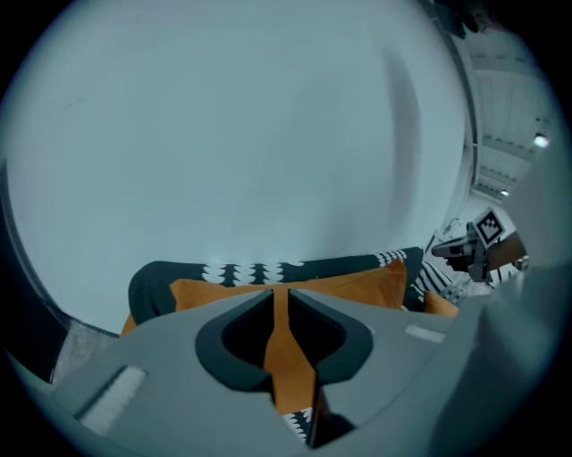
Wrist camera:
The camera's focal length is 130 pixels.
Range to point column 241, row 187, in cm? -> Roughly 23.9 cm.
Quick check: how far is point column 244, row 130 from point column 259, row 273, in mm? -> Roughly 292 mm.
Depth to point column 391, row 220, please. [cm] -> Roughly 49.0 cm.
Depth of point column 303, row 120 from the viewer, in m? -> Roughly 0.223 m.
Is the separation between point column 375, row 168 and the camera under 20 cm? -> No.
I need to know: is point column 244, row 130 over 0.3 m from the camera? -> No.
